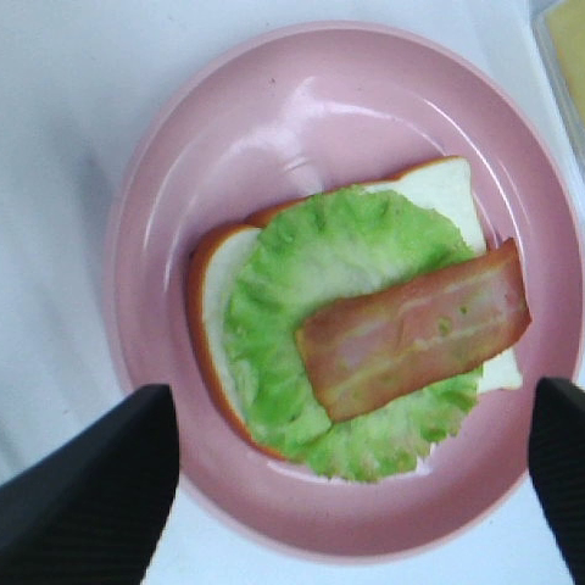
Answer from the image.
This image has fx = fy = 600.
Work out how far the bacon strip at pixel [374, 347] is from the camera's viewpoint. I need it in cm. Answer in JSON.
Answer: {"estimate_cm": 22.6}
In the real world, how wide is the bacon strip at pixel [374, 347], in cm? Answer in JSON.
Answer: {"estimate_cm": 4.1}
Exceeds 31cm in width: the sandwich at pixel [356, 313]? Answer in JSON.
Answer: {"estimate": false}
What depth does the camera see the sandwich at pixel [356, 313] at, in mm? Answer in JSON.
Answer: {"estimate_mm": 225}
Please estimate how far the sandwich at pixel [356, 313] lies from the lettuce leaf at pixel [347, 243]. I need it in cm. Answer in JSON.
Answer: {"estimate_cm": 2.7}
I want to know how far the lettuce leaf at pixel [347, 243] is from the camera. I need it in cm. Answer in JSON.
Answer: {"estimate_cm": 23.0}
